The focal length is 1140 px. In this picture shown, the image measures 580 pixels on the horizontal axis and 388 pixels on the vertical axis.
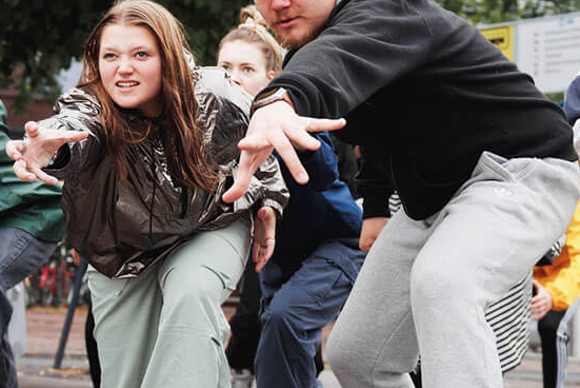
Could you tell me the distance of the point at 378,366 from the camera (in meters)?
3.56

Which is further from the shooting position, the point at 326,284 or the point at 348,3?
the point at 326,284

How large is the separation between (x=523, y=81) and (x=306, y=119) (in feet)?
3.63

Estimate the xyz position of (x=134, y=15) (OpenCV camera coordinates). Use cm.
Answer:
(-53, -61, 389)

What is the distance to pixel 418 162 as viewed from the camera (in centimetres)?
329

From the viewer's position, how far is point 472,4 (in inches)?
888

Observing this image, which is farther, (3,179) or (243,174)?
(3,179)

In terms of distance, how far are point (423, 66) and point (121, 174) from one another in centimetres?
125

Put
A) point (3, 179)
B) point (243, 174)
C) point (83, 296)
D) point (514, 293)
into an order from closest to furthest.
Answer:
point (243, 174) → point (514, 293) → point (3, 179) → point (83, 296)

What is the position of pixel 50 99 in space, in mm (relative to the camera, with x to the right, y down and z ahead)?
(-3131, -1230, 14778)

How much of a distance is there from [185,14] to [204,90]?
743 cm

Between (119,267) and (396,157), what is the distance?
1.18 meters

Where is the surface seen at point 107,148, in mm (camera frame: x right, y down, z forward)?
(-618, -156, 3854)

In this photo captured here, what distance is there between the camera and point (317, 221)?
5179mm

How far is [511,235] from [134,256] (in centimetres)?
145

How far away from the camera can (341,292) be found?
204 inches

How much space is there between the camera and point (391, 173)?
3.44 metres

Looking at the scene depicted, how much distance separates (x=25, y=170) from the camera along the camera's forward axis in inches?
133

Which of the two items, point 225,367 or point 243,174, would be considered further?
point 225,367

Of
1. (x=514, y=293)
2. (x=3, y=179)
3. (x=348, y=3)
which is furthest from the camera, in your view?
(x=3, y=179)

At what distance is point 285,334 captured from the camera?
4.92m

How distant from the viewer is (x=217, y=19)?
1138 cm

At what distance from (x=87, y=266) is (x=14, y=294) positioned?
311 cm
